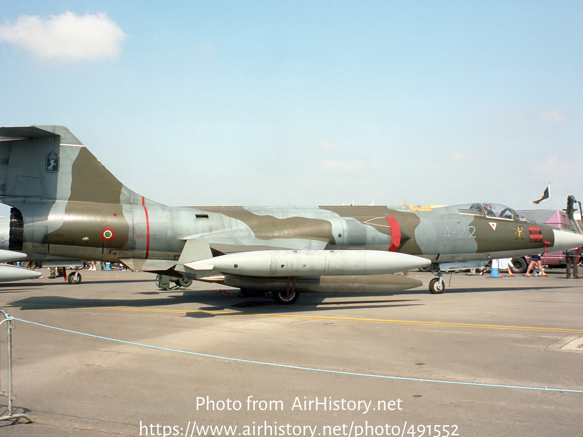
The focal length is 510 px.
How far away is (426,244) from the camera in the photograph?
14.9 metres

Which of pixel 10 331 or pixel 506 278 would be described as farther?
pixel 506 278

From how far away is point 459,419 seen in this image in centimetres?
486

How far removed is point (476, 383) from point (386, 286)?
24.6ft

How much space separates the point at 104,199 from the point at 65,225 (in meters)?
1.24

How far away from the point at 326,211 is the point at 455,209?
426cm

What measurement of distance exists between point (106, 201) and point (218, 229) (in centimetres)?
290

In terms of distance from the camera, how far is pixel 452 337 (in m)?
8.81

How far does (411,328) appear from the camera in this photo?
9.67 metres

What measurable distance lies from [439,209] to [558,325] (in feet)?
21.1

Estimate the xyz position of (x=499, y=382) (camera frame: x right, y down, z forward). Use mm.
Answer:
(2497, 1962, 6082)

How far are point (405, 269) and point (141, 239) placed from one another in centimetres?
650

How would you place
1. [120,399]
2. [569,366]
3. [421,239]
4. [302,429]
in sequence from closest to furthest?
[302,429] → [120,399] → [569,366] → [421,239]

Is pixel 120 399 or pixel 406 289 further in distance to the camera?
pixel 406 289

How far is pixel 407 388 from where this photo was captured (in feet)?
19.3

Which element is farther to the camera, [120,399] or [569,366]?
[569,366]

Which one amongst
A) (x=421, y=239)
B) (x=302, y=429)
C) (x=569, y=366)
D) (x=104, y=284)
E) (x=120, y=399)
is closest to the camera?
(x=302, y=429)

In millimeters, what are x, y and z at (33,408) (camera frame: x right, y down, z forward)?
(-2666, 1960, 5318)

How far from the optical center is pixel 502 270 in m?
28.1

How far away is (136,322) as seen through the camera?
10763 mm

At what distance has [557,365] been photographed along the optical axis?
681 cm

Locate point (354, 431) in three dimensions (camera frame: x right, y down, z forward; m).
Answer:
(0.57, 1.92, 4.61)

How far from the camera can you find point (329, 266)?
38.5 feet
